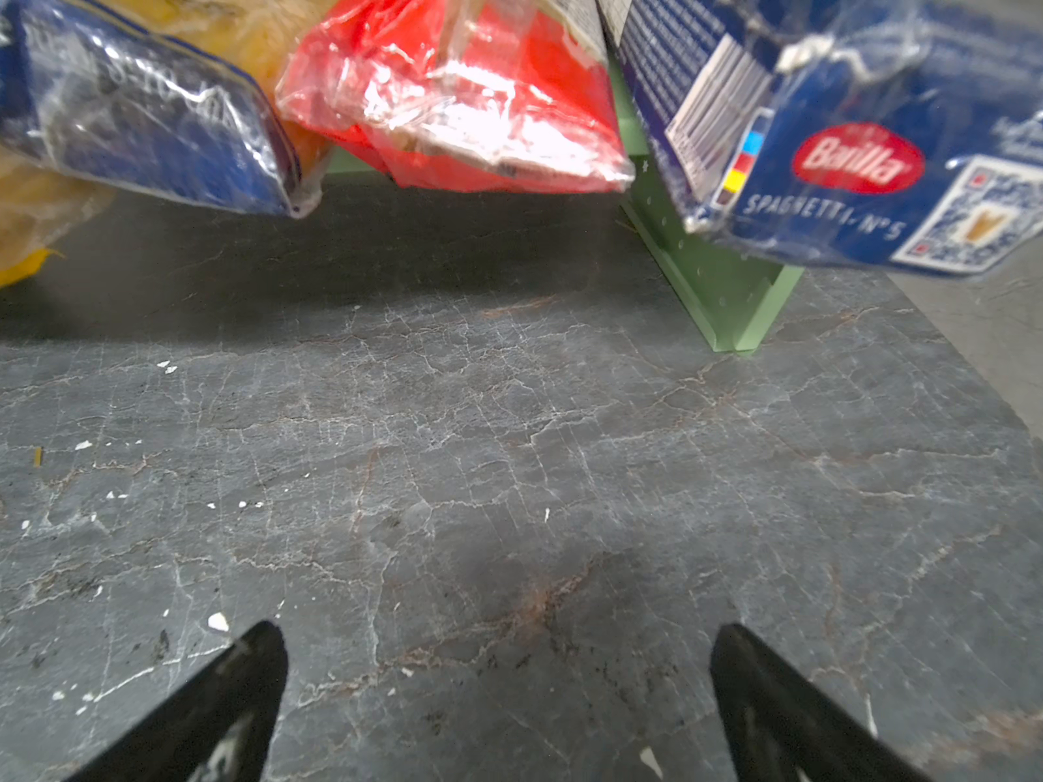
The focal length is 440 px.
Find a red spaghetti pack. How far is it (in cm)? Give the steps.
Position in the image: (444, 101)
Edges: (277, 96), (611, 96)
Size in pixels = 611 - 277 = 334 px
Actual size ≈ 7.9 cm
Depth = focal length · actual size / size in pixels = 440 · 7.9 / 334 = 10.4 cm
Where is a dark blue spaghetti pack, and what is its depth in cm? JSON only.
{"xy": [865, 161], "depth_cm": 8.2}
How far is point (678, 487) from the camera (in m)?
0.206
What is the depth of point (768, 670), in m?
0.075
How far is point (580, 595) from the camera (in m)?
0.175
